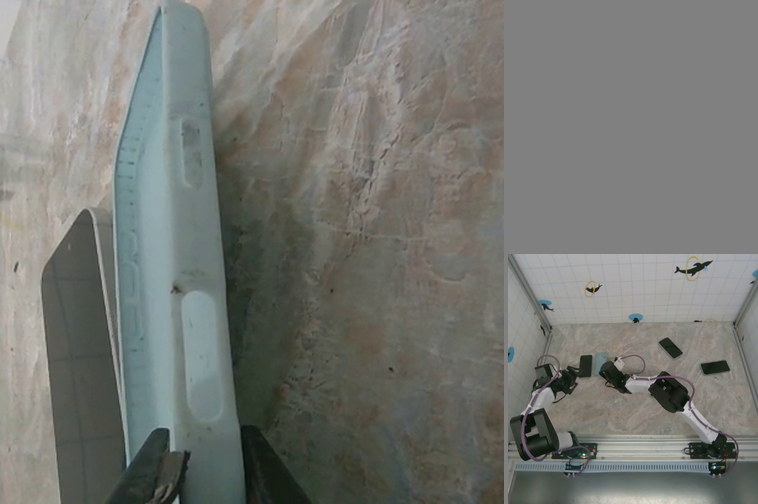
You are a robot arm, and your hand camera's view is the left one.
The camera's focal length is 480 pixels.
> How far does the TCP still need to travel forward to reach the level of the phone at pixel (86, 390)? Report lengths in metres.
0.074 m
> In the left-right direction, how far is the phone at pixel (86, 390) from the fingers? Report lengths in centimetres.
4.4 cm to the left
